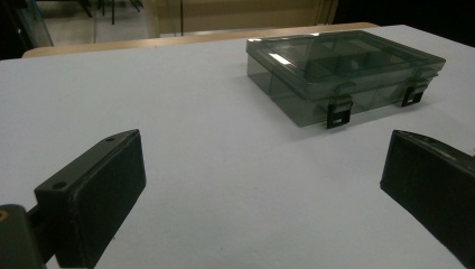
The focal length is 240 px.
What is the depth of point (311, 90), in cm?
21.7
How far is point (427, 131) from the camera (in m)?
0.256
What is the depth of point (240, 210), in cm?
17.1
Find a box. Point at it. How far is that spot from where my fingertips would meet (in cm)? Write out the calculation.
Where the fingertips would meet: pixel (259, 148), depth ≈ 11.2 cm
Box: pixel (378, 72), depth ≈ 24.3 cm
Forward = object depth - fingertip depth = 24.3 - 11.2 = 13.1 cm
Right of the fingertips ≈ 13.2 cm
Down from the fingertips ≈ -6.9 cm
Distance = √(forward² + right² + down²) = √(13.1² + 13.2² + (-6.9)²) = 19.8 cm
